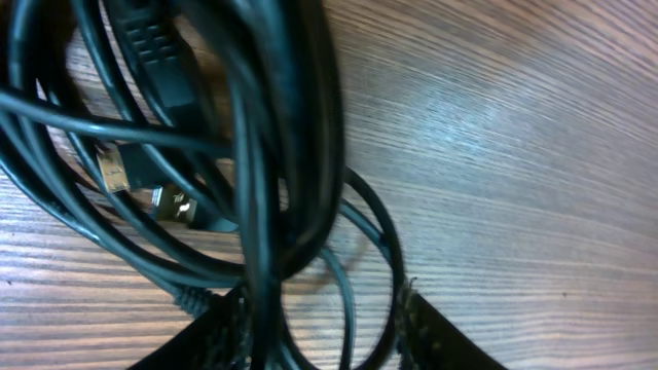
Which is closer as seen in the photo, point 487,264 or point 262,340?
point 262,340

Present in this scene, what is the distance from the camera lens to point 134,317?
5.80 inches

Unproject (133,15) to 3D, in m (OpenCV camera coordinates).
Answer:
(-0.054, -0.046, 0.090)

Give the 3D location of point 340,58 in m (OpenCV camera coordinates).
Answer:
(0.004, -0.047, 0.123)

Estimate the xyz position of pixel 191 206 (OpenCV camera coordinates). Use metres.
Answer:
(-0.052, 0.007, 0.125)

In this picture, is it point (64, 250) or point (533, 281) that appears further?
point (533, 281)

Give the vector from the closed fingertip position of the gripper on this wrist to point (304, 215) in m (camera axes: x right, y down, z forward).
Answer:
(-0.007, -0.024, 0.014)

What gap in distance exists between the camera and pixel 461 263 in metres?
0.197

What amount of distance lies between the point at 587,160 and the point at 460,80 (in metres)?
0.109

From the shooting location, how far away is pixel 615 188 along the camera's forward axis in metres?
0.209

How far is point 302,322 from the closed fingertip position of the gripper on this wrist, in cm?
9.5

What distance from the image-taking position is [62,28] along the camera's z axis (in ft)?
0.314

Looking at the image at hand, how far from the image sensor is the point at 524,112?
16.0 cm

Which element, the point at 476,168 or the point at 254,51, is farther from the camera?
the point at 476,168

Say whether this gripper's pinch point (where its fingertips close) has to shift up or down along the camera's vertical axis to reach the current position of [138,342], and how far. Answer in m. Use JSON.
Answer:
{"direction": "down", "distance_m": 0.040}

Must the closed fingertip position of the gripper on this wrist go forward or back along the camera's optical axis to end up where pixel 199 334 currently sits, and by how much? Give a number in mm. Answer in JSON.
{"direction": "back", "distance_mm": 31}

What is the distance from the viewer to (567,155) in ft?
0.599

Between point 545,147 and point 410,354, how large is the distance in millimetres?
145

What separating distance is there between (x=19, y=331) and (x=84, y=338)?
2.3cm

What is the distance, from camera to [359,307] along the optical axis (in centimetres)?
18.8

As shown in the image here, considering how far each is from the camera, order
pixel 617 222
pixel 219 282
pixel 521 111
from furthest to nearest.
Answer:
pixel 617 222, pixel 521 111, pixel 219 282

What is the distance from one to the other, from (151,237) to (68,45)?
6.7cm

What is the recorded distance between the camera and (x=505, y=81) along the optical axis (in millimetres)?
149

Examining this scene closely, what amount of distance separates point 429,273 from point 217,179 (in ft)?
0.438

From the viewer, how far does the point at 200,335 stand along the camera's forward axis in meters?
0.064

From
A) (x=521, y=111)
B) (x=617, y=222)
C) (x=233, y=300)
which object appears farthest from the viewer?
(x=617, y=222)

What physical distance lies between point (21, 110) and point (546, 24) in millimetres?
193
